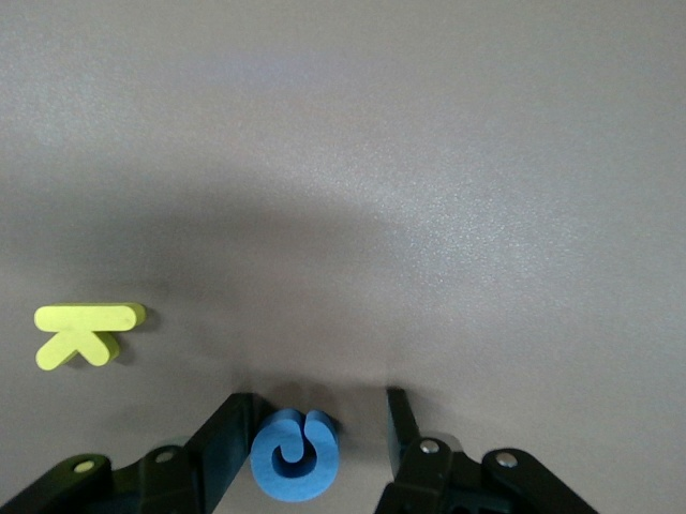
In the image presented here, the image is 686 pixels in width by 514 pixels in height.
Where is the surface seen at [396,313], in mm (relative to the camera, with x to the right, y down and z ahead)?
(18, 20, 149)

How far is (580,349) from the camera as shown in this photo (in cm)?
15.3

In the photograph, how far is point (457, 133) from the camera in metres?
0.145

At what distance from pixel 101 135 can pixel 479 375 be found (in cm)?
15.8

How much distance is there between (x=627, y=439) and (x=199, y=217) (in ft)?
0.589

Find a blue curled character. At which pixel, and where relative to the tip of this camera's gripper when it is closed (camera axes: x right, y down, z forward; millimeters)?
[295,454], offset (-6, 8, -22)

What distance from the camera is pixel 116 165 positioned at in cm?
14.0

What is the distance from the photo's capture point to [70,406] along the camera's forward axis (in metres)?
0.147

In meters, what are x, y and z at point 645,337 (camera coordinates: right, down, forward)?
(0.113, 0.030, 0.154)

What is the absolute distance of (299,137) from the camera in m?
0.142

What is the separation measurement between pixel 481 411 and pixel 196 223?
12.4 centimetres

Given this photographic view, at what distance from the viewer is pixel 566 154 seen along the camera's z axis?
5.78 inches

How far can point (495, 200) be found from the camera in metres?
0.147

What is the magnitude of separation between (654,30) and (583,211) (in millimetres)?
67

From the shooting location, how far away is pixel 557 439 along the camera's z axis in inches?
6.14
